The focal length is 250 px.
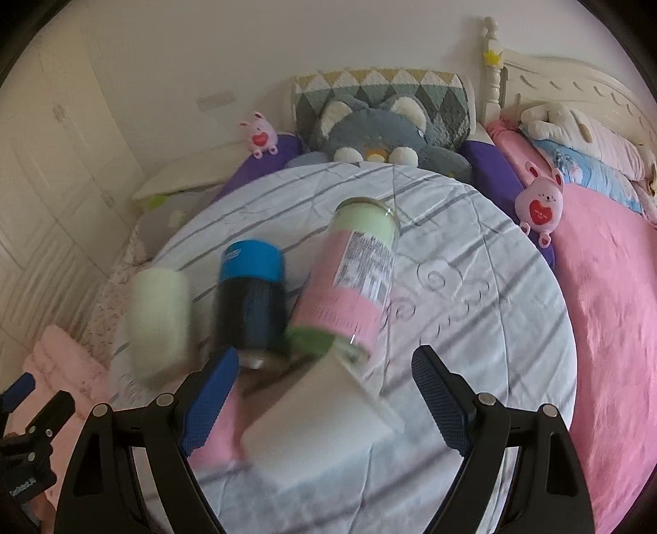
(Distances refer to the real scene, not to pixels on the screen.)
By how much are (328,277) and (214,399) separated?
11.4cm

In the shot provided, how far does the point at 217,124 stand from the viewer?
1.13m

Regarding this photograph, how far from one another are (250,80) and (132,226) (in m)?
1.37

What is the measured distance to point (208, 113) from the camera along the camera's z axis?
1.08 m

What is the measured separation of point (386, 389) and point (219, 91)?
144.8cm

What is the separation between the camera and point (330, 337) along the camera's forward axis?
157mm

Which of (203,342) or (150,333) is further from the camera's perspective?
(203,342)

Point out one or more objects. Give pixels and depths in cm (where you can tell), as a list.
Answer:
- pink-and-green can (353, 284): 17.0 cm
- pink blanket (608, 307)
- white cup (325, 414): 12.6 cm

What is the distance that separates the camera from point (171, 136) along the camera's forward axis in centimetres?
121.7

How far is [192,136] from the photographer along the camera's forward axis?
1.21 metres

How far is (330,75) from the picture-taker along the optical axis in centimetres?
75.4

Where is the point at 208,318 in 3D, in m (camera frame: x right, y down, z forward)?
(-0.122, 0.040, 0.245)

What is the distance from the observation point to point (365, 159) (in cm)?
73.8

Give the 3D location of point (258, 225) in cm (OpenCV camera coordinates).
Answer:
(-8.8, -7.4, 32.2)

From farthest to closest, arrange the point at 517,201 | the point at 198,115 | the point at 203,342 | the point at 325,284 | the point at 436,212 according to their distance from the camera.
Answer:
the point at 198,115 → the point at 517,201 → the point at 436,212 → the point at 203,342 → the point at 325,284

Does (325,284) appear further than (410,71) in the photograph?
No

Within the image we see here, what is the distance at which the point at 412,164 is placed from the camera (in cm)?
68.8

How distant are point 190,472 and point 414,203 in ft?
1.08
